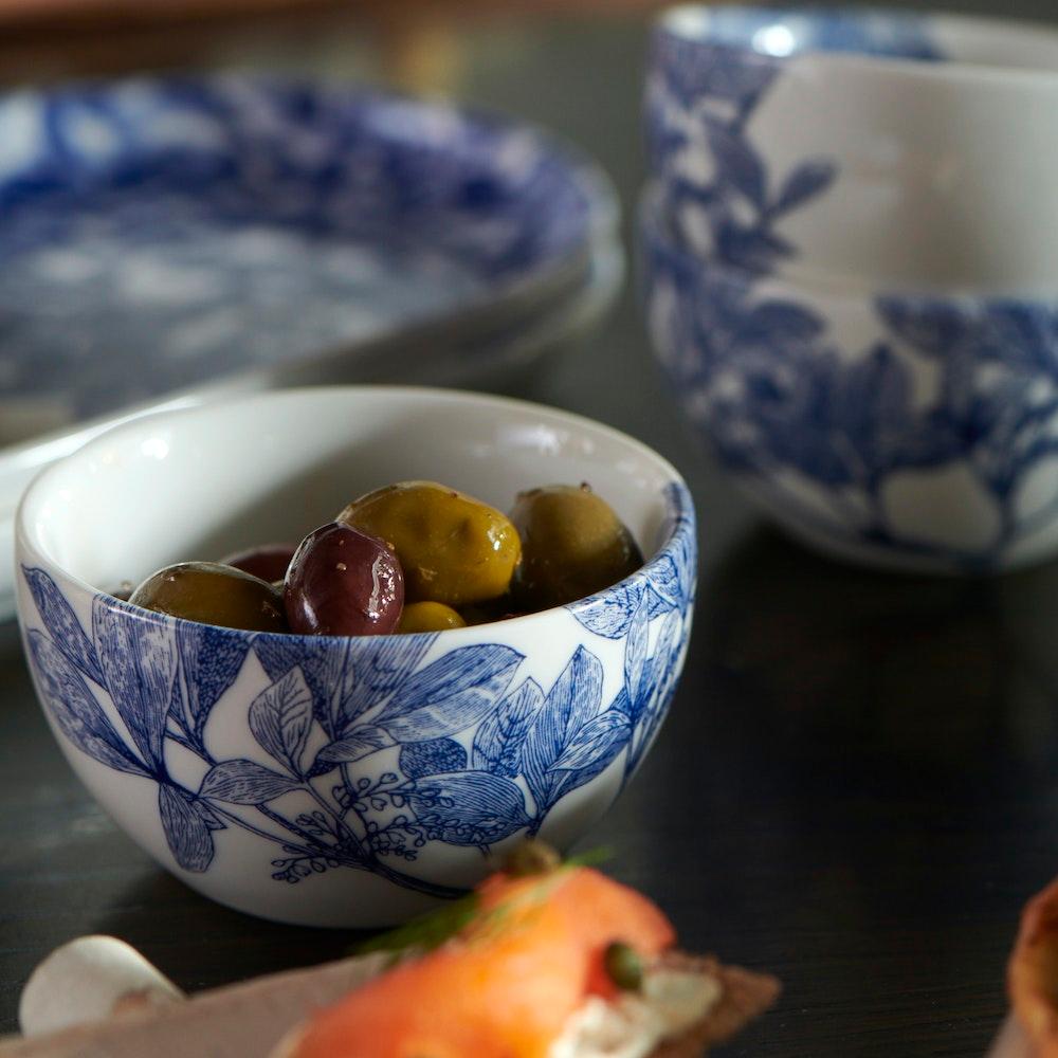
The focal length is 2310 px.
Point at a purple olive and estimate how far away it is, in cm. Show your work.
Location: (343, 584)
Edges: (286, 577), (403, 593)
Span in pixels = √((403 − 286)² + (593 − 577)²) = 118 px
Real span ≈ 1.9 cm
Distance = focal length × real span / span in pixels = 2310 × 1.9 / 118 = 37.2 cm
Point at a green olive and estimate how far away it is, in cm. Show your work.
Location: (441, 541)
Edges: (354, 500), (509, 577)
Span in pixels = √((509 − 354)² + (577 − 500)²) = 173 px
Real span ≈ 2.9 cm
Distance = focal length × real span / span in pixels = 2310 × 2.9 / 173 = 38.7 cm
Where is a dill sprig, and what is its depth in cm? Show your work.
Location: (469, 914)
Edges: (359, 954), (608, 857)
Span in pixels = √((608 − 359)² + (954 − 857)²) = 267 px
Real span ≈ 3.7 cm
Distance = focal length × real span / span in pixels = 2310 × 3.7 / 267 = 32.0 cm
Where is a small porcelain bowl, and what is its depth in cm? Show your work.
Location: (344, 710)
Edges: (26, 636), (677, 668)
Span in pixels = √((677 − 26)² + (668 − 636)²) = 652 px
Real span ≈ 10.5 cm
Distance = focal length × real span / span in pixels = 2310 × 10.5 / 652 = 37.2 cm
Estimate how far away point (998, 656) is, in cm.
49.2
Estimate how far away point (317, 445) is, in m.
0.438
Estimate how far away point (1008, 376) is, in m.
0.486
